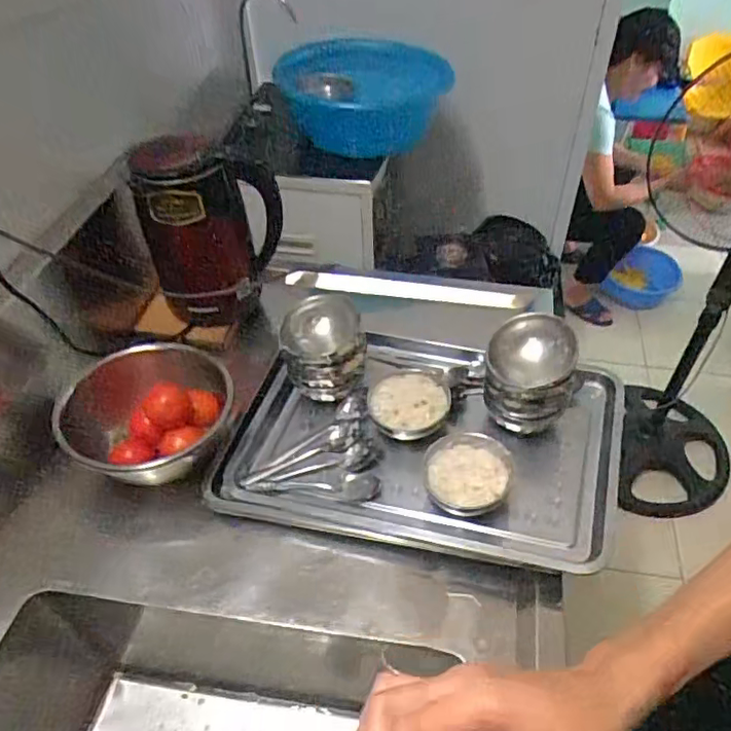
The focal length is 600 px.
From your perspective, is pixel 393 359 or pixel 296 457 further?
pixel 393 359

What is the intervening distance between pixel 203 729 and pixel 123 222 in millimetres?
746

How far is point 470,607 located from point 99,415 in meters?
0.528

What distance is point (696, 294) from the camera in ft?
8.463

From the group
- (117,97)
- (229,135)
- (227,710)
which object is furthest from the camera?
(229,135)

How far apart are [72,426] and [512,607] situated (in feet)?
1.942

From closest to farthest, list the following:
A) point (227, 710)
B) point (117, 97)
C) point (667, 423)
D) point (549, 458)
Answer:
point (549, 458)
point (227, 710)
point (117, 97)
point (667, 423)

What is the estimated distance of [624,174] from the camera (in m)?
2.293

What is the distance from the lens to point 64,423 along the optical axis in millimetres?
786

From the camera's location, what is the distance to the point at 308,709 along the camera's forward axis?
84.0 centimetres

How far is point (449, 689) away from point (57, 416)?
0.672m

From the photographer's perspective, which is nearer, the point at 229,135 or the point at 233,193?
the point at 233,193

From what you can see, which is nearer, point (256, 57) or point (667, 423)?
point (256, 57)

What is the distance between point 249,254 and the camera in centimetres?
103.4

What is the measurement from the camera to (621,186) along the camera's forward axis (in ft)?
7.537

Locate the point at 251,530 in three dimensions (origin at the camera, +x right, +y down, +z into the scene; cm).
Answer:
(-14.5, 21.2, 77.3)

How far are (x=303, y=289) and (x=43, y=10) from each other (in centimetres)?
69.6

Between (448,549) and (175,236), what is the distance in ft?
2.088

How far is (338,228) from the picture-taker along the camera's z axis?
1355mm

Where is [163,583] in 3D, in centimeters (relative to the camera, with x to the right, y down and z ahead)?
(-23.5, 25.6, 71.0)

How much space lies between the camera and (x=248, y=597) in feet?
2.259

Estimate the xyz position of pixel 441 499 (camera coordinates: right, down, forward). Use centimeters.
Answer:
(8.9, 15.6, 69.1)

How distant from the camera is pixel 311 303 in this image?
2.782ft
